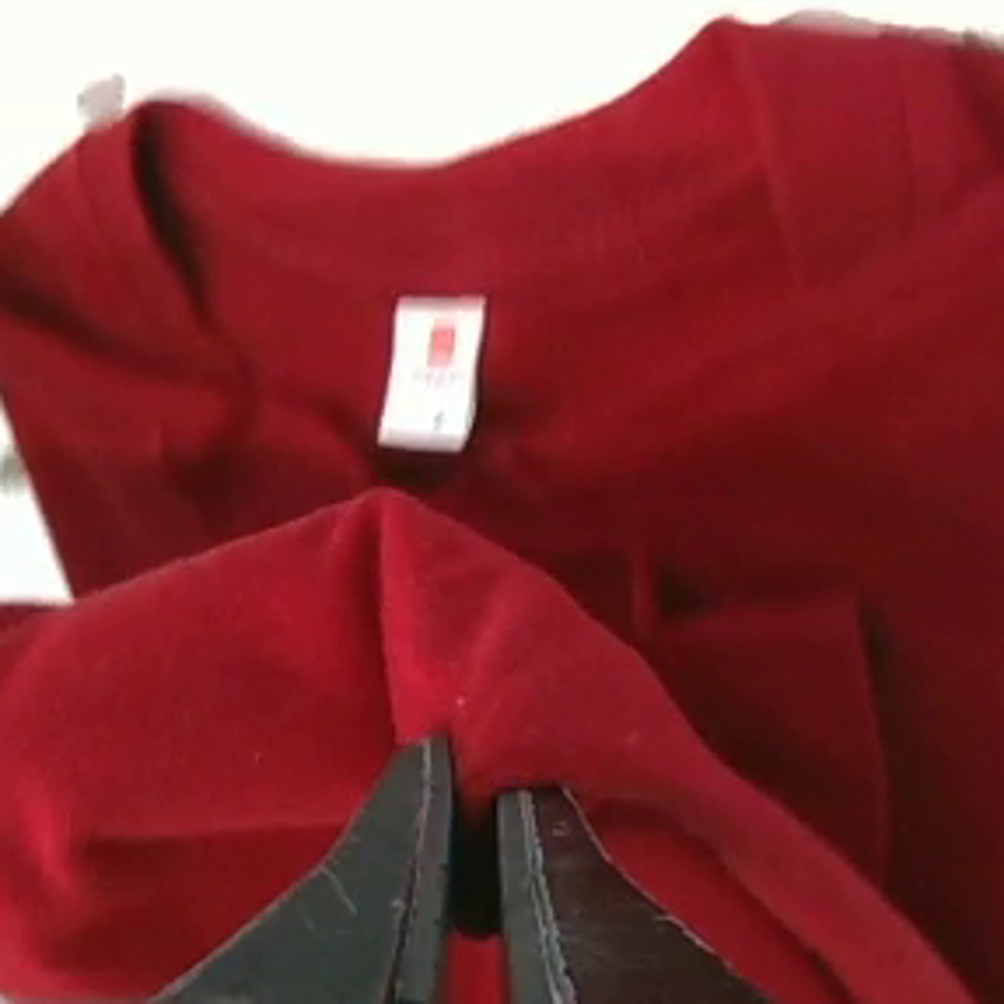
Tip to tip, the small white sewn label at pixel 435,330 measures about three centimetres.
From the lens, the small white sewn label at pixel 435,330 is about twenty-five centimetres away.
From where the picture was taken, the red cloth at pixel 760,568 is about twenty-two centimetres away.
